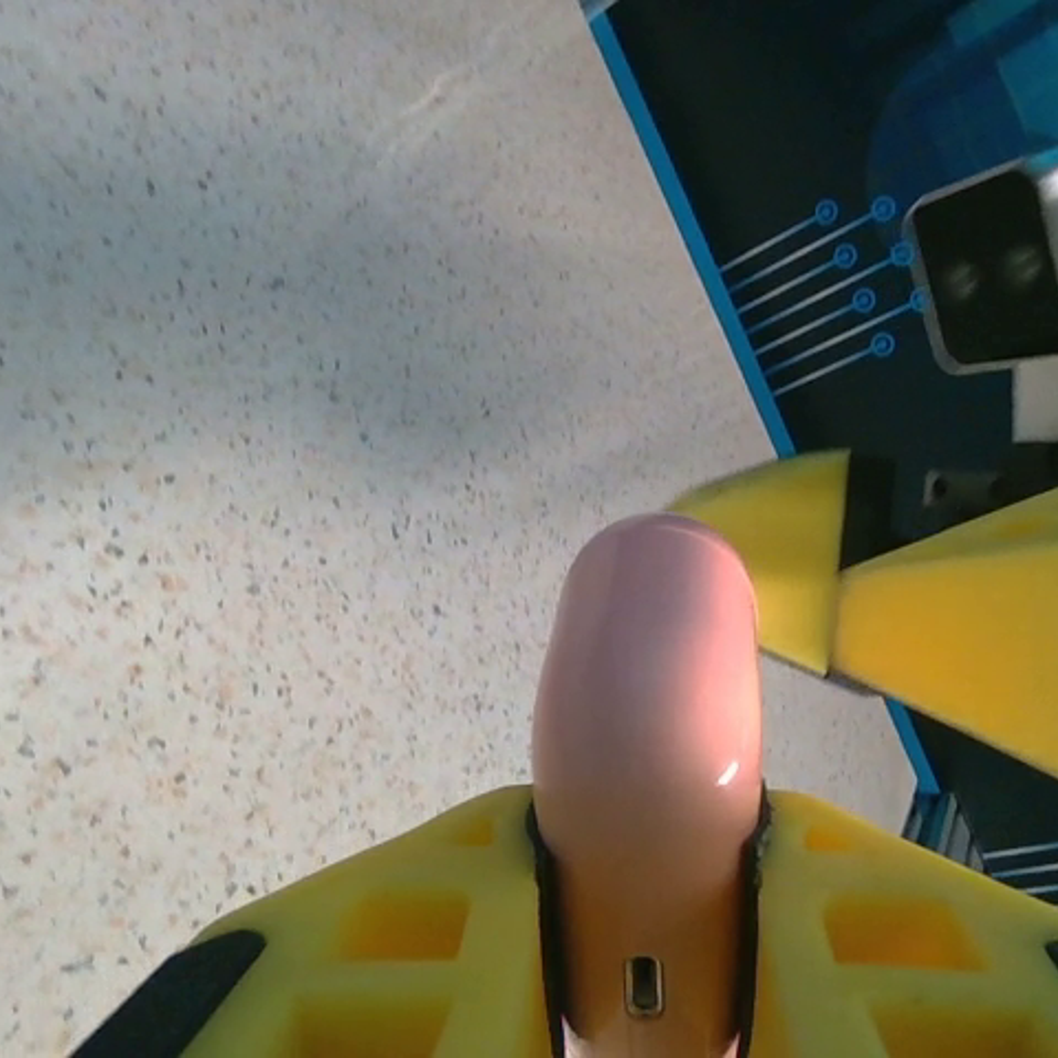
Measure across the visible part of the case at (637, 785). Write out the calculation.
Real size ≈ 2.0 cm
Opposite edges: (534, 785), (763, 785)
Size in pixels = 763 − 534 = 229 px
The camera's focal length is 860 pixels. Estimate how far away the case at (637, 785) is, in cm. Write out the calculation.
Distance from the camera = focal length × real size ÷ size in pixels = 860 × 2.0 ÷ 229 = 7.5 cm
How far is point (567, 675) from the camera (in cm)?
7.6
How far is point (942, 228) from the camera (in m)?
0.196
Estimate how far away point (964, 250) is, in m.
0.193
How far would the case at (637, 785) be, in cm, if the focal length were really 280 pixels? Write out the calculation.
Distance from the camera = focal length × real size ÷ size in pixels = 280 × 2.0 ÷ 229 = 2.4 cm
